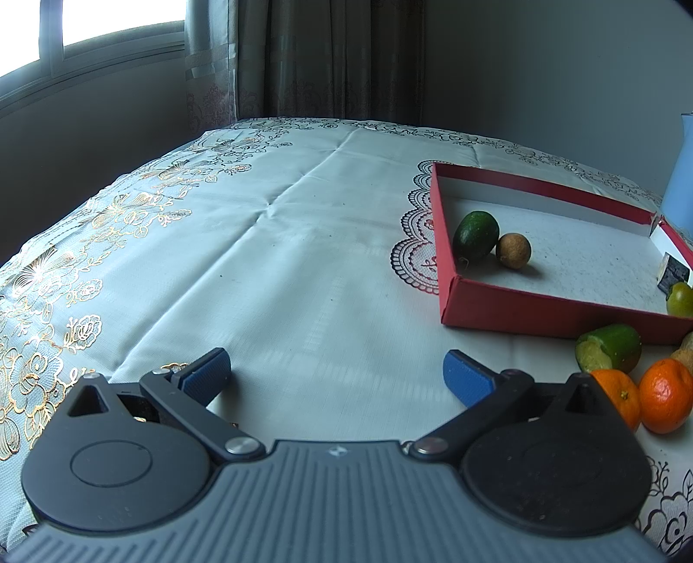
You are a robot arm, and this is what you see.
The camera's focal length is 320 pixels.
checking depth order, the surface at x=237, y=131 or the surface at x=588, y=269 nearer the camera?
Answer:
the surface at x=588, y=269
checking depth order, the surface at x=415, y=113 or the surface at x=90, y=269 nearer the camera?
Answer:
the surface at x=90, y=269
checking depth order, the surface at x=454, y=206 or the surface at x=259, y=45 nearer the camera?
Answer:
the surface at x=454, y=206
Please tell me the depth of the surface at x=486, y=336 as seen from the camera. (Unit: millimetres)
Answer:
164 mm
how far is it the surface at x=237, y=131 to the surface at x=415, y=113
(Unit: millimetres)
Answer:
923 mm
